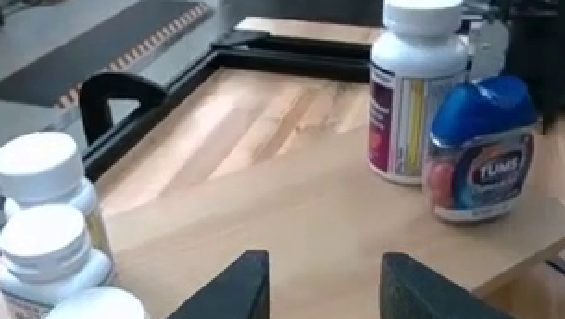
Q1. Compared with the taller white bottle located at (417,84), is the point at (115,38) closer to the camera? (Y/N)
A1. N

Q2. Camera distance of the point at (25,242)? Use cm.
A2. around 27.7 centimetres

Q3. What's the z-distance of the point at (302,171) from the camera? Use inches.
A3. around 18.4 inches

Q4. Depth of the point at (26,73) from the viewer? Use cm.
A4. around 287.2 centimetres

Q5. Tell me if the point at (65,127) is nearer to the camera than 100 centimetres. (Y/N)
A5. N

